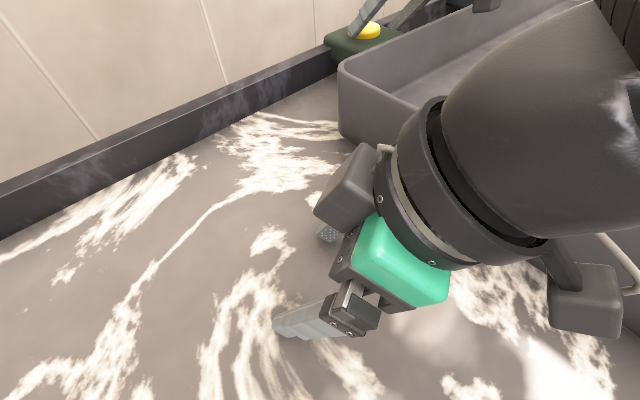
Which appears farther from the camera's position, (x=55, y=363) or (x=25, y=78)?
(x=25, y=78)

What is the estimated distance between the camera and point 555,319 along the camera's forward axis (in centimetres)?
13.0

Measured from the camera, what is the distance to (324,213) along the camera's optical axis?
144 mm

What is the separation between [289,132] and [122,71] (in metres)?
0.43

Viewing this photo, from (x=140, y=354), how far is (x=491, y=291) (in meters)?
0.29

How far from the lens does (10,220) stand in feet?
0.97

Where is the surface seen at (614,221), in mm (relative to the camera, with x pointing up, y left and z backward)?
(-5, -72, -70)

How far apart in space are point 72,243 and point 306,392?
27.8 centimetres

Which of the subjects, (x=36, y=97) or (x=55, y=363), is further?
(x=36, y=97)

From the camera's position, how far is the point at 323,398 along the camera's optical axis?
0.20 metres

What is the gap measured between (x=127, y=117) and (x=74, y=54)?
0.462 feet

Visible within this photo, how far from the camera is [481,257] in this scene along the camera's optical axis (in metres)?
0.10

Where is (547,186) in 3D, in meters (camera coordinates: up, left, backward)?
(0.003, -0.056, -0.070)

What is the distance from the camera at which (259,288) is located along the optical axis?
25.5 centimetres

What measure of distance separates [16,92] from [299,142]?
51.7 cm

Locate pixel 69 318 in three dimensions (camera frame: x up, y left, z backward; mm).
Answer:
(-101, 215, -245)

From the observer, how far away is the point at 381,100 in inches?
11.54

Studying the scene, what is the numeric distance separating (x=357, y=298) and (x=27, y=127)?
2.316ft

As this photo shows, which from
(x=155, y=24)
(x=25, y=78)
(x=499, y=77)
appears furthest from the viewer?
(x=155, y=24)

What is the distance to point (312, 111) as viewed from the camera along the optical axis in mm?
433

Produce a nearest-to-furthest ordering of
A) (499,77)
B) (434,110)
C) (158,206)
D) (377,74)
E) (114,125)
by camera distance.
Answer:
1. (499,77)
2. (434,110)
3. (158,206)
4. (377,74)
5. (114,125)

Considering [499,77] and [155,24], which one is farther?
[155,24]

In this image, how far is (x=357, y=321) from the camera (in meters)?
0.13
